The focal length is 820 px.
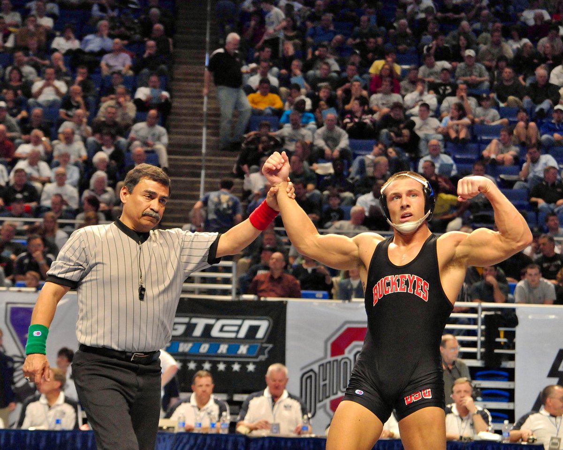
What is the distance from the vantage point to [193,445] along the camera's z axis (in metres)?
6.48

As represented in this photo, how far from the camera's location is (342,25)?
1591 cm

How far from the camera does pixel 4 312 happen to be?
29.8 feet

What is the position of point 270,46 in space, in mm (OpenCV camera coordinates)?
(-205, -3188, 14711)

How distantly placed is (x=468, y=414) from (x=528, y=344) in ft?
4.95

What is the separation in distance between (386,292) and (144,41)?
1207 centimetres

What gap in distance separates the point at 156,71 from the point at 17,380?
22.5 ft

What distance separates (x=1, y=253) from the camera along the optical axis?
10359 millimetres

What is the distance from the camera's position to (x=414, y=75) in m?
13.9

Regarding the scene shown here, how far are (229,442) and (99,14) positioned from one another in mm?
11169

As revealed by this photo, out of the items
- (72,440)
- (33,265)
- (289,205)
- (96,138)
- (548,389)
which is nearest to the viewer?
(289,205)

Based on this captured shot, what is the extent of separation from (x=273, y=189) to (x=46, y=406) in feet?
15.5

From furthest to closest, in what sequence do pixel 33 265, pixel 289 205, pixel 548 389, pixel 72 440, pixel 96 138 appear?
pixel 96 138, pixel 33 265, pixel 548 389, pixel 72 440, pixel 289 205

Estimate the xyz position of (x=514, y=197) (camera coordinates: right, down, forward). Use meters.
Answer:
(3.32, -0.40, 11.71)

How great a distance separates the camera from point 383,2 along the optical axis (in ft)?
54.1

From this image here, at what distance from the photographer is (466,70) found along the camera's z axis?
1439cm

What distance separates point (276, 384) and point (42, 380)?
4.45m

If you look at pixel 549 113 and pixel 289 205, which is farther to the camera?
pixel 549 113

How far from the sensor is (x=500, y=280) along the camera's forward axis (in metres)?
9.68

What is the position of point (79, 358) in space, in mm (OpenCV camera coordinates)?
(-1004, 663, 4105)

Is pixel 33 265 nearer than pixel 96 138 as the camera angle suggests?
Yes

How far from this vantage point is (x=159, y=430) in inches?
268

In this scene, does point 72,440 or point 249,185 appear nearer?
point 72,440
